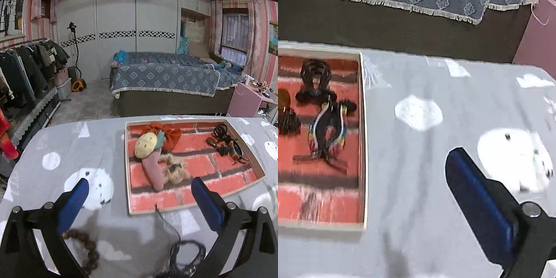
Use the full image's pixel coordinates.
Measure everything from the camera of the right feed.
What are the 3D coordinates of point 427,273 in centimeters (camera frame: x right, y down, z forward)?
(1.7, 11.4, 21.6)

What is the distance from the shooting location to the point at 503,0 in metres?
1.52

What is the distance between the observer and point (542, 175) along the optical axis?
0.32 meters

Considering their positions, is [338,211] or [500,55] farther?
[500,55]

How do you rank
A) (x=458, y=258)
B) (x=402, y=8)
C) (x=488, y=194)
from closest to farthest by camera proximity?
1. (x=488, y=194)
2. (x=458, y=258)
3. (x=402, y=8)

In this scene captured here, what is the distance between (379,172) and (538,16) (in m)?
1.76

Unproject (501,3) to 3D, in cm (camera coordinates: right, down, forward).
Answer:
(58.2, -78.6, 152.8)

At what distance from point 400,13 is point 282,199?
143.6 centimetres

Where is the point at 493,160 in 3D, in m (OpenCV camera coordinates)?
(0.091, 0.028, 0.316)

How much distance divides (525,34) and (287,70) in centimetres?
180.8

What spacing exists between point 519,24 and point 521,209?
6.251 feet

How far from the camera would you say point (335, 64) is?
350mm

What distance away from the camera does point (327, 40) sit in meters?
1.49

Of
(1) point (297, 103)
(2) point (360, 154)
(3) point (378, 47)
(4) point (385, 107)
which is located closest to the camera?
(2) point (360, 154)

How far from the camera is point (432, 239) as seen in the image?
23.9 cm

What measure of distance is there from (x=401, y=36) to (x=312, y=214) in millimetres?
1499

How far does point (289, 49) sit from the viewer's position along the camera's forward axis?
1.060 ft

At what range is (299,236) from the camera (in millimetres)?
204

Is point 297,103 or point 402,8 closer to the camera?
point 297,103

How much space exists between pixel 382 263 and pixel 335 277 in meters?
0.04

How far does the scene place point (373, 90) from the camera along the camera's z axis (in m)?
0.35

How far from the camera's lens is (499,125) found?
36.0cm

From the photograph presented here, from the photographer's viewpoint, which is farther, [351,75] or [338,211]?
[351,75]
